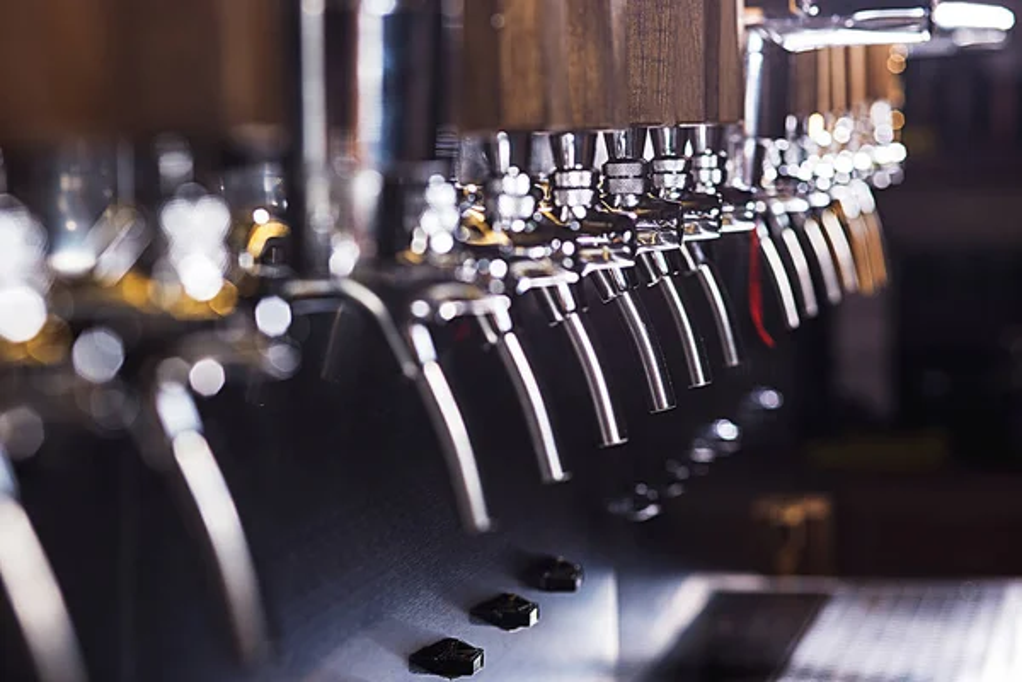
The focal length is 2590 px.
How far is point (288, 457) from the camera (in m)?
1.245
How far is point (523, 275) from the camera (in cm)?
115.7
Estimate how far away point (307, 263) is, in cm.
94.7
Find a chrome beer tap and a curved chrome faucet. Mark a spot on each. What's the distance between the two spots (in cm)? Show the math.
Chrome beer tap: at (544, 266), depth ≈ 117.3 cm
Curved chrome faucet: at (658, 227), depth ≈ 128.7 cm
Difference in the image plane ≈ 6.3 cm
Depth difference = 128.7 − 117.3 = 11.4 cm
Straight-line distance = √(difference in the image plane² + depth difference²) = √(6.3² + 11.4²) = 13.0 cm
